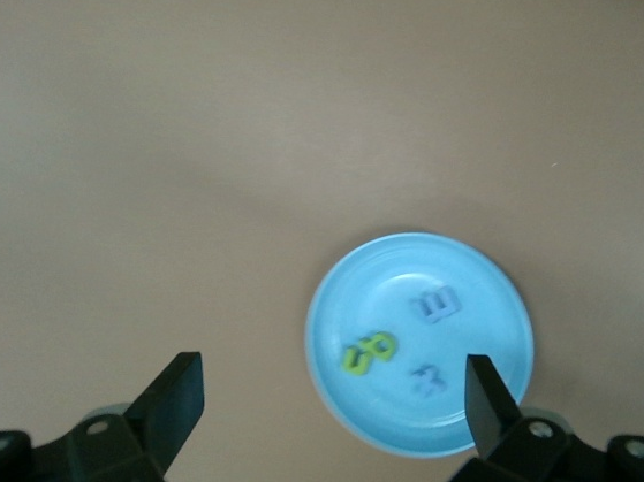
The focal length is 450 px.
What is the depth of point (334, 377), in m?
0.424
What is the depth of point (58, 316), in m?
0.510
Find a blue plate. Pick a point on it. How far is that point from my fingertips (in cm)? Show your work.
Where the fingertips would meet: at (333, 379), depth ≈ 16.4 cm
Blue plate: at (413, 303), depth ≈ 41.5 cm
Ahead = object depth - fingertip depth = 41.5 - 16.4 = 25.1 cm
Right of the fingertips ≈ 5.8 cm
Down from the fingertips ≈ 2.4 cm
Total distance = sqrt(ahead^2 + right^2 + down^2) = sqrt(25.1^2 + 5.8^2 + 2.4^2) = 25.9 cm
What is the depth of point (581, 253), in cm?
39.0
